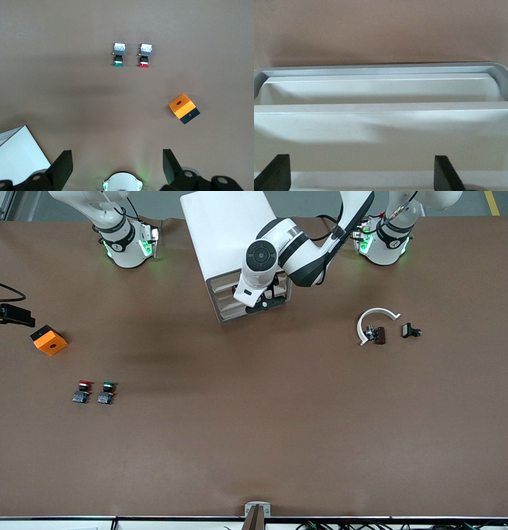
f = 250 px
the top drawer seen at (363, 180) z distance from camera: 15 cm
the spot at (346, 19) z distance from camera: 25 cm
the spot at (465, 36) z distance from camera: 26 cm
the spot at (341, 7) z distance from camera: 25 cm
